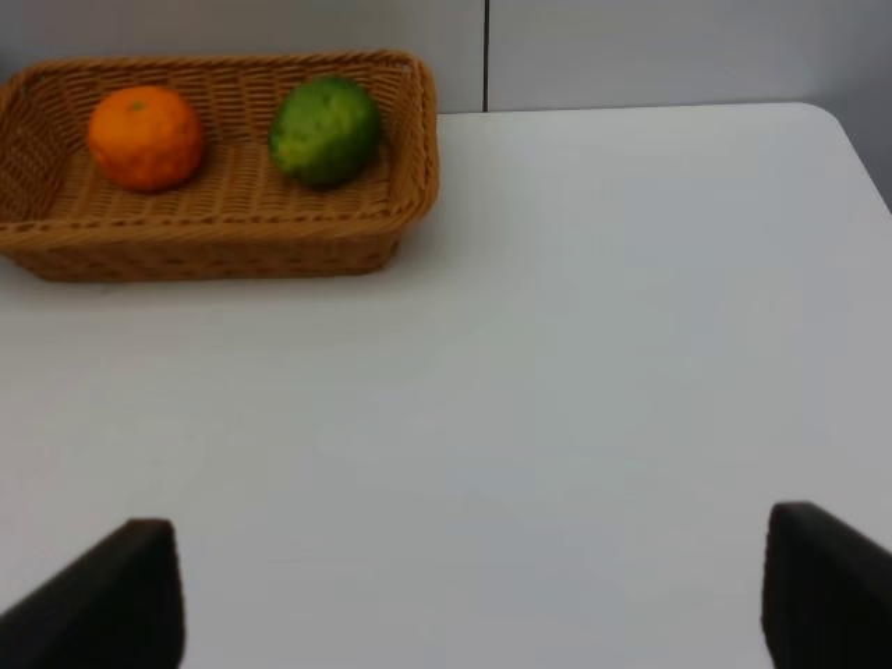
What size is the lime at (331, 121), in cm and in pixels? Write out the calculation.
Physical size ≈ 7.9 cm
Edges: (302, 180), (352, 81)
Size in pixels = √((352 - 302)² + (180 - 81)²) = 111 px
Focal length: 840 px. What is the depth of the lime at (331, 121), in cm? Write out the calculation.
Depth = focal length · physical size / size in pixels = 840 · 7.9 / 111 = 59.8 cm
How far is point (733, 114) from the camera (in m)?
0.686
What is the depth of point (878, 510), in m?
0.426
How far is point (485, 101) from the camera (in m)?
0.685
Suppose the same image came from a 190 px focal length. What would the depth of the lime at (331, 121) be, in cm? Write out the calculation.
Depth = focal length · physical size / size in pixels = 190 · 7.9 / 111 = 13.5 cm
